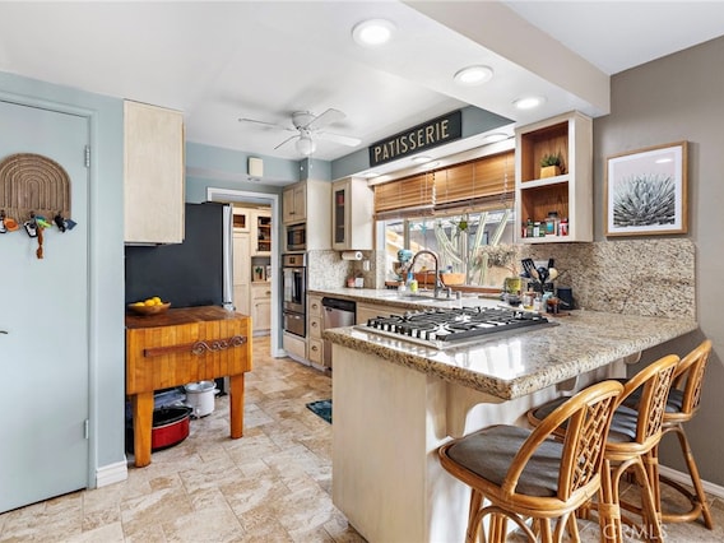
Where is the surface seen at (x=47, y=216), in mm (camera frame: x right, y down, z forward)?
(-1617, -285, 2025)

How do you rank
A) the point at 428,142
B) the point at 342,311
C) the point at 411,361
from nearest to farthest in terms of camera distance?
the point at 411,361
the point at 428,142
the point at 342,311

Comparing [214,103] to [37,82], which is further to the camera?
[214,103]

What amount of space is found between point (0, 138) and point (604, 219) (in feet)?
11.1

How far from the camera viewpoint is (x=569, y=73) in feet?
7.14

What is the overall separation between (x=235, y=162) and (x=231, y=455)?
10.0 feet

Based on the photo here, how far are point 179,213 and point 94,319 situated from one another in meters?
0.77

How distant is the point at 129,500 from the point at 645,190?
335 centimetres

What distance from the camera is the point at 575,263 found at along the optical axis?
2673mm

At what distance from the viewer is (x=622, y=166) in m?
2.41

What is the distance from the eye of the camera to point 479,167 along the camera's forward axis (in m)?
3.45

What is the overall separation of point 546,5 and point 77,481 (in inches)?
134

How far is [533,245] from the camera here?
9.71 feet

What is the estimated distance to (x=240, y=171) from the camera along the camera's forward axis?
4361 millimetres

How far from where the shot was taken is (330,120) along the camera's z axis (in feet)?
9.41

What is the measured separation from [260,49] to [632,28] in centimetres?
201

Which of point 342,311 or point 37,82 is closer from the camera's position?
point 37,82

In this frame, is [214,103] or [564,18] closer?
[564,18]

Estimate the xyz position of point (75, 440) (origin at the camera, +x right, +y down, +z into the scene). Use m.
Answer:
(-1.54, 0.91, 2.12)

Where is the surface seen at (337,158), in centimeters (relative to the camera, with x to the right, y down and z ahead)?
(-30, -136, 470)

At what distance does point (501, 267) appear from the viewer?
341 cm

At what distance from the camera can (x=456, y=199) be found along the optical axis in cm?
367

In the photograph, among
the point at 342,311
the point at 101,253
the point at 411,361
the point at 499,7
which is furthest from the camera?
the point at 342,311
